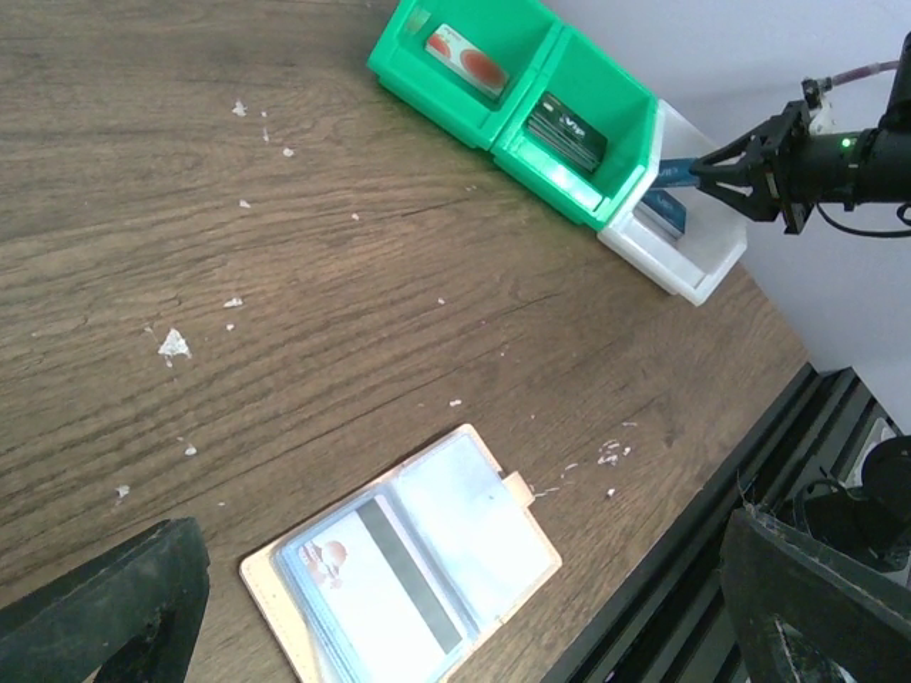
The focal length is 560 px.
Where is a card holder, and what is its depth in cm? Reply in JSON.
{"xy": [506, 498], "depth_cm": 33.1}
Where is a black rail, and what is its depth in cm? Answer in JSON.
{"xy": [669, 598], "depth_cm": 37.7}
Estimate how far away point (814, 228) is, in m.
0.649
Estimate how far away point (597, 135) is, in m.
0.593
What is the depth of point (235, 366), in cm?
30.3
